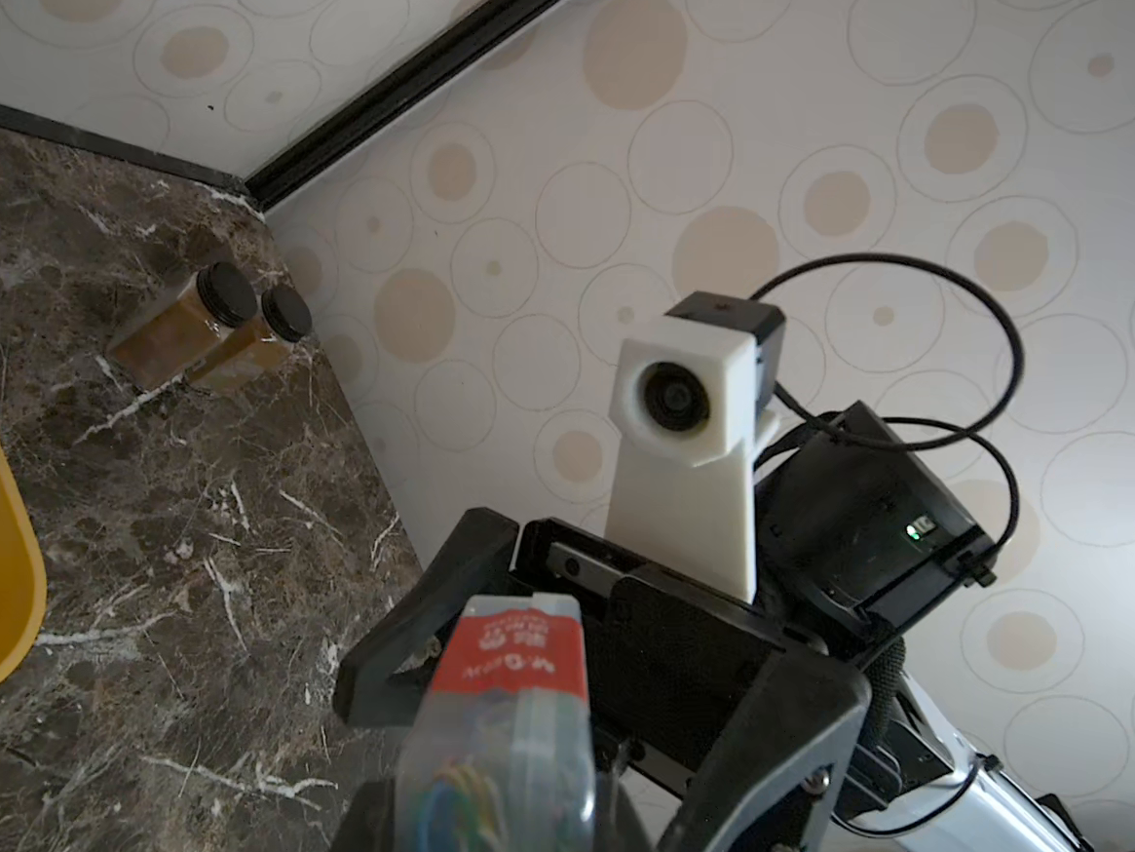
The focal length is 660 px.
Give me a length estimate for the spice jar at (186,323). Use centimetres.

10.9

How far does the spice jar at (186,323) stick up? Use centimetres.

10.6

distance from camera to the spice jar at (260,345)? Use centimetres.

51.1

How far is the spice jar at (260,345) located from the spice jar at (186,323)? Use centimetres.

6.7

